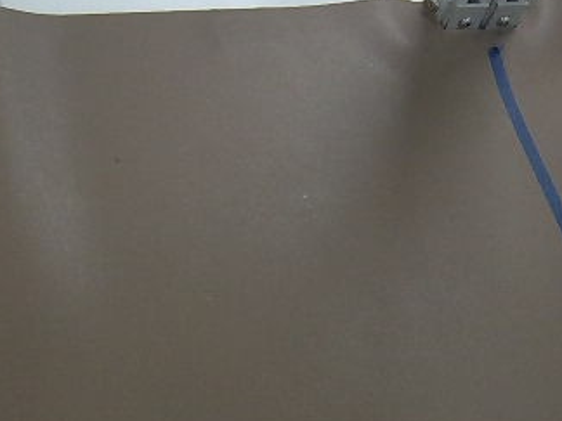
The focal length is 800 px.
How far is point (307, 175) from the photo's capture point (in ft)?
1.664

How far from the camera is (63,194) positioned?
0.466m

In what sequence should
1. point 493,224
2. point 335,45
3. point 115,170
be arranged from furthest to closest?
point 335,45 → point 493,224 → point 115,170

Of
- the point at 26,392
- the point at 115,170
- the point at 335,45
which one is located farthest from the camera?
the point at 335,45

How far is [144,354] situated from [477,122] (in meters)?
0.284

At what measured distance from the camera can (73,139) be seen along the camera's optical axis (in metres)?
0.487

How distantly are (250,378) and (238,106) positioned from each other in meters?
0.185

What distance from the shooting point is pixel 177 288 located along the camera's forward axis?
448 millimetres

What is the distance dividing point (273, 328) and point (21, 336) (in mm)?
134

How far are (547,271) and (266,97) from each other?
0.694 ft

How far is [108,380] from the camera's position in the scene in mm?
412

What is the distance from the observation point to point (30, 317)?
0.422 meters

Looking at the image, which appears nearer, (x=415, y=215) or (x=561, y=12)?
(x=415, y=215)

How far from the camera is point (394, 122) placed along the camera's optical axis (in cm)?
54.5

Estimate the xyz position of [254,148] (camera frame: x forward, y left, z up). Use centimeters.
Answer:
(51.0, 1.7, 3.9)

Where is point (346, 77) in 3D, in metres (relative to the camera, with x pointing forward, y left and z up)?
(0.557, -0.044, 0.090)

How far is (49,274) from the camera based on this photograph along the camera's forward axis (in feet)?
1.434

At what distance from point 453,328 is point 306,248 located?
0.099 metres

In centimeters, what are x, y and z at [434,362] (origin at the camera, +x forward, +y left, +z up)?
(45.5, -8.8, -8.7)

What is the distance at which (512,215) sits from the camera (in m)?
0.523

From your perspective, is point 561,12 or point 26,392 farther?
point 561,12

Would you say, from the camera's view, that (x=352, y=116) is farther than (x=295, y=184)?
Yes

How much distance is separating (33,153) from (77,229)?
57mm
